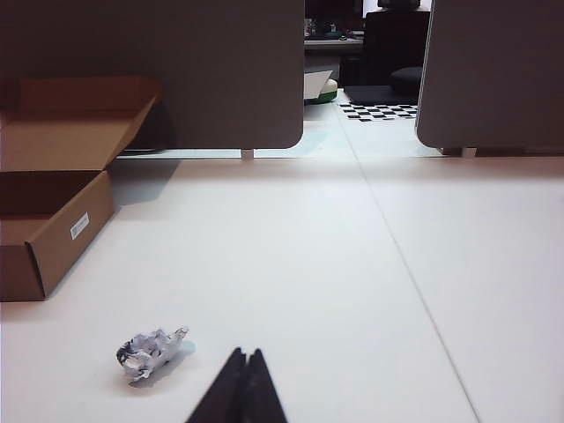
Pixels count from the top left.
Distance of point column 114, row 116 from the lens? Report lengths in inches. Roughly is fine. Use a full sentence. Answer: Looking through the camera, point column 114, row 116 is about 25 inches away.
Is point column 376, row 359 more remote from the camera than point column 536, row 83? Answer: no
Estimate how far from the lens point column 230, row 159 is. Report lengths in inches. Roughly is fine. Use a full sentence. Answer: The camera is separated from point column 230, row 159 by 29 inches.
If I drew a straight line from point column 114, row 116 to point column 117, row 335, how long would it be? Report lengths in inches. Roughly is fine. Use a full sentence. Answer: The vector from point column 114, row 116 to point column 117, row 335 has a length of 17 inches.
